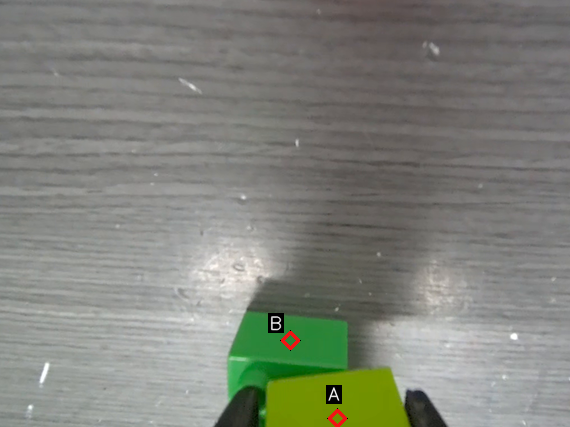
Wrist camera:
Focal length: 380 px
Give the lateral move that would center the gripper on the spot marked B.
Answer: left 1.5 centimetres
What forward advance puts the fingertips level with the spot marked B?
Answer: 1.4 centimetres
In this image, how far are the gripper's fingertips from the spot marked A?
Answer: 1.6 centimetres
